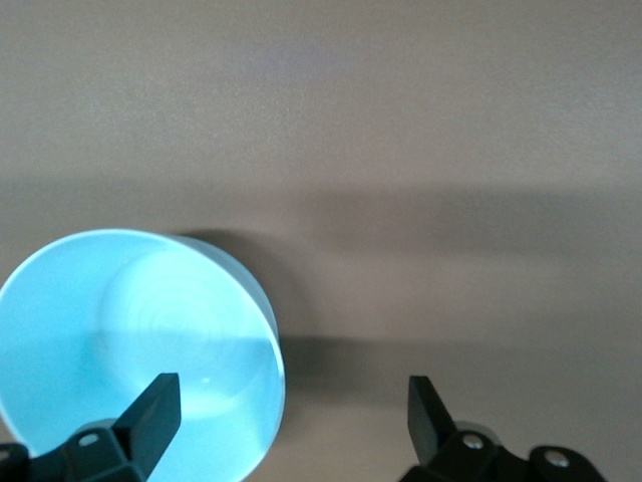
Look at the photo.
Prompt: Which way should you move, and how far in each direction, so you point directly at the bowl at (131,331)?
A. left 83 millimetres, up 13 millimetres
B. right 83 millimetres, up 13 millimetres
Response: A.

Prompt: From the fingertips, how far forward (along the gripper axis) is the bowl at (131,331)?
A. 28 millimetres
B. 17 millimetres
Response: A.

